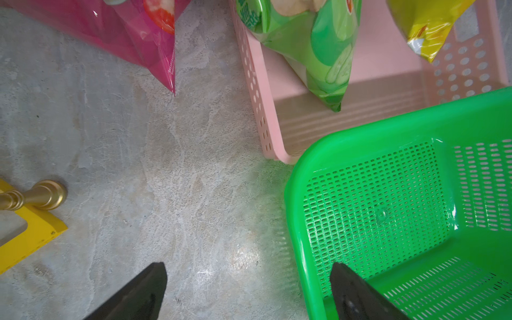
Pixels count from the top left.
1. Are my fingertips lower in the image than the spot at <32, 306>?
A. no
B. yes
A
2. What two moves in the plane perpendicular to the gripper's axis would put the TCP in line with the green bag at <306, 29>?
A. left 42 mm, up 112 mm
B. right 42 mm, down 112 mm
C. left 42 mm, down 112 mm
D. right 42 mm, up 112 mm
D
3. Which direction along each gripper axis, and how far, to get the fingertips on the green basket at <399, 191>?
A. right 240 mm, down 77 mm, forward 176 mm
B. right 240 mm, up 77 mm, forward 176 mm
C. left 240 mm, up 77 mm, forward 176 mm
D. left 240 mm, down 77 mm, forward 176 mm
A
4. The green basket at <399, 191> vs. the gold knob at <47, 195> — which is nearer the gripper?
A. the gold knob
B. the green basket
A
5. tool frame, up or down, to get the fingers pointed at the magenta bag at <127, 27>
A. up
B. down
A
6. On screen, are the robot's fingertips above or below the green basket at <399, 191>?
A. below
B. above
A
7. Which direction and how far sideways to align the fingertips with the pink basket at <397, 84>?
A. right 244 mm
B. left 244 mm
A
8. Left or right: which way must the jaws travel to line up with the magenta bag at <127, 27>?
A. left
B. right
A
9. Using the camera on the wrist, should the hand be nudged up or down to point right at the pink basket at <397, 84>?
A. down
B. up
B
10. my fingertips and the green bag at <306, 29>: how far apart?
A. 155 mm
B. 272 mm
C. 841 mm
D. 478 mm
A
